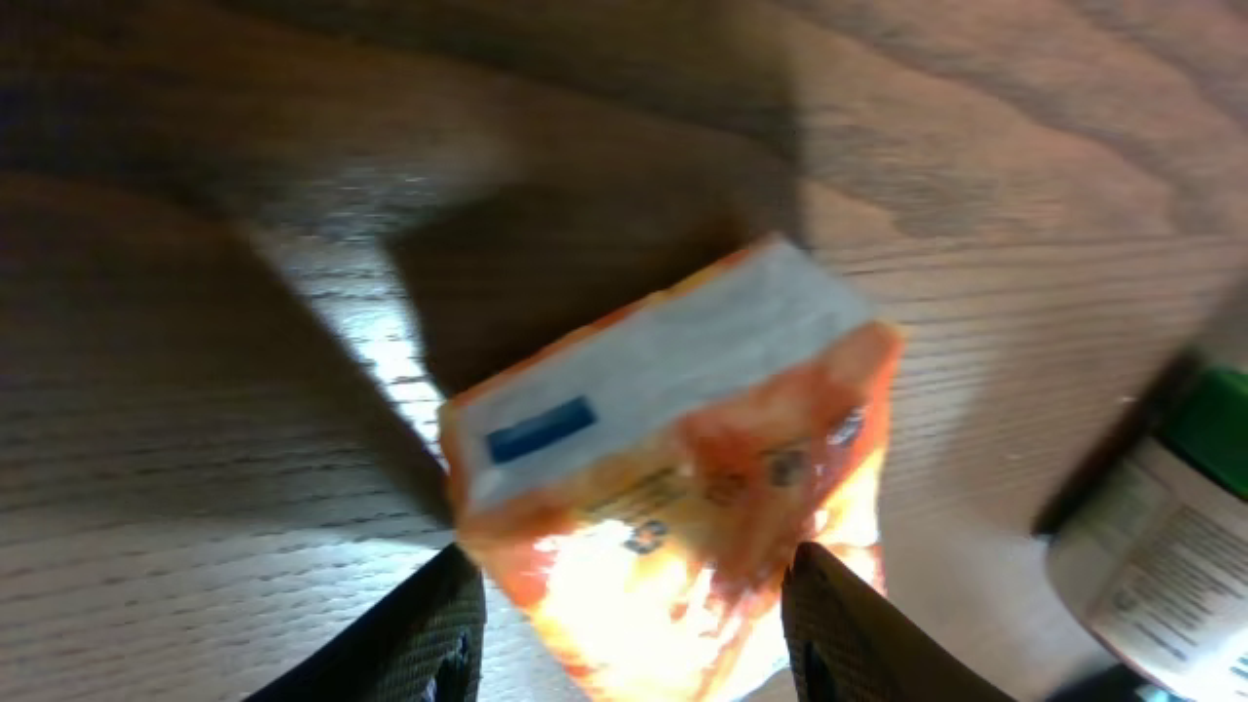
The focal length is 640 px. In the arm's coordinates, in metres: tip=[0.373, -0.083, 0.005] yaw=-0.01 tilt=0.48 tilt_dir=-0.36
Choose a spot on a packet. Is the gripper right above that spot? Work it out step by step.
Packet: pixel (665, 451)
Spot straight below the gripper: (622, 575)
Gap right in the picture ≈ 0.002 m
Gap up in the picture ≈ 0.031 m
Picture right, in the arm's axes = (cos(yaw), sin(yaw)) = (cos(-0.01), sin(-0.01)) = (1.000, -0.010)
Picture up, in the arm's axes = (-sin(yaw), cos(yaw)) = (0.010, 1.000)
Move = gap right × picture right + gap up × picture up = 0.002 × (1.000, -0.010) + 0.031 × (0.010, 1.000) = (0.002, 0.031) m
Goal = tip + move = (0.373, -0.083) + (0.002, 0.031) = (0.375, -0.052) m
Length of the move = √(0.002² + 0.031²) = 0.031 m
Lined up (within 0.02 m)? 0.031 ≥ 0.02, so no
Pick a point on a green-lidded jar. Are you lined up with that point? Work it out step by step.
Green-lidded jar: pixel (1151, 546)
Spot straight below the gripper: (622, 575)
Gap right in the picture ≈ 0.164 m
Gap up in the picture ≈ -0.067 m (measured in the arm's xy plane; from this camera angle, the point appears above the landing spot)
Picture right, in the arm's axes = (cos(yaw), sin(yaw)) = (cos(-0.01), sin(-0.01)) = (1.000, -0.010)
Picture up, in the arm's axes = (-sin(yaw), cos(yaw)) = (0.010, 1.000)
Move = gap right × picture right + gap up × picture up = 0.164 × (1.000, -0.010) + (-0.067) × (0.010, 1.000) = (0.163, -0.069) m
Goal = tip + move = (0.373, -0.083) + (0.163, -0.069) = (0.536, -0.152) m
Length of the move = √(0.163² + (-0.069)²) = 0.177 m
Lined up (within 0.02 m)? 0.177 ≥ 0.02, so no
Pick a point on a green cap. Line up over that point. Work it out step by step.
Green cap: pixel (1202, 431)
Spot straight below the gripper: (622, 575)
Gap right in the picture ≈ 0.181 m
Gap up in the picture ≈ -0.037 m (measured in the arm's xy plane; from this camera angle, the point appears above the landing spot)
Picture right, in the arm's axes = (cos(yaw), sin(yaw)) = (cos(-0.01), sin(-0.01)) = (1.000, -0.010)
Picture up, in the arm's axes = (-sin(yaw), cos(yaw)) = (0.010, 1.000)
Move = gap right × picture right + gap up × picture up = 0.181 × (1.000, -0.010) + (-0.037) × (0.010, 1.000) = (0.181, -0.039) m
Goal = tip + move = (0.373, -0.083) + (0.181, -0.039) = (0.554, -0.122) m
Length of the move = √(0.181² + (-0.039)²) = 0.185 m
Already lined up (within 0.02 m)? 0.185 ≥ 0.02, so no
